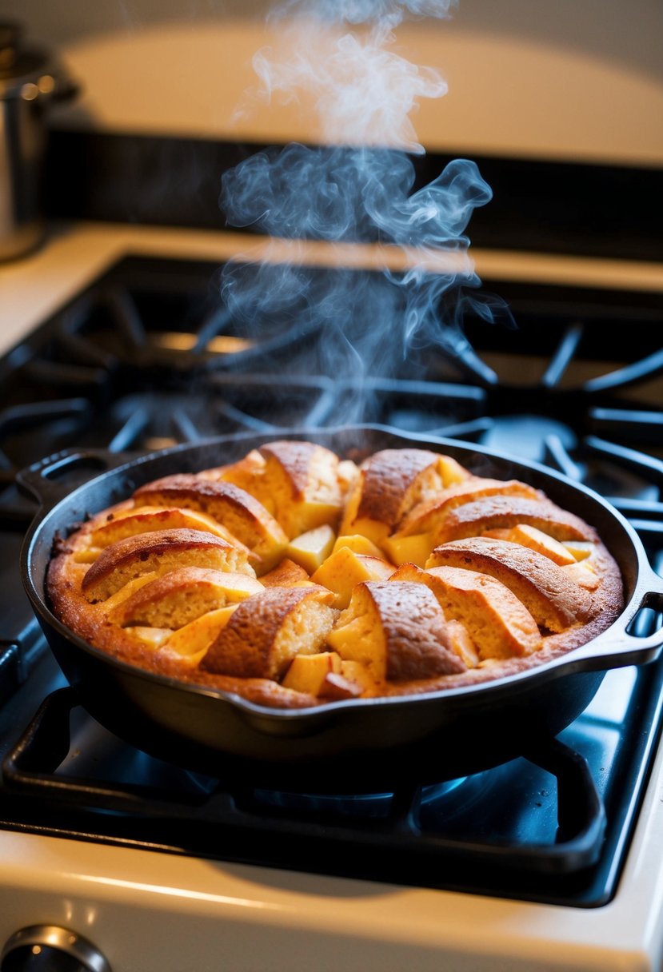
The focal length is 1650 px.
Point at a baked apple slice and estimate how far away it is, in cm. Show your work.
Pixel: (158, 559)
Edge pixels: (85, 575), (242, 551)
Size in the image = √((242 − 85)² + (575 − 551)²) = 159 px
Physical size ≈ 7.0 cm
Depth = focal length × physical size ÷ size in the image = 1650 × 7.0 ÷ 159 = 72.6 cm
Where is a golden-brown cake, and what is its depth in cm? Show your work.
Pixel: (334, 575)
Edge pixels: (46, 579), (618, 575)
Size in the image = √((618 − 46)² + (579 − 575)²) = 572 px
Physical size ≈ 24.9 cm
Depth = focal length × physical size ÷ size in the image = 1650 × 24.9 ÷ 572 = 71.8 cm
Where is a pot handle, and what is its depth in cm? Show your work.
Pixel: (66, 472)
Edge pixels: (18, 488), (138, 453)
Size in the image = √((138 − 18)² + (488 − 453)²) = 125 px
Physical size ≈ 6.3 cm
Depth = focal length × physical size ÷ size in the image = 1650 × 6.3 ÷ 125 = 83.2 cm
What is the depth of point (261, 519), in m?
0.765
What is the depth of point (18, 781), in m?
0.650
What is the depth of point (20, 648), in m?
0.751
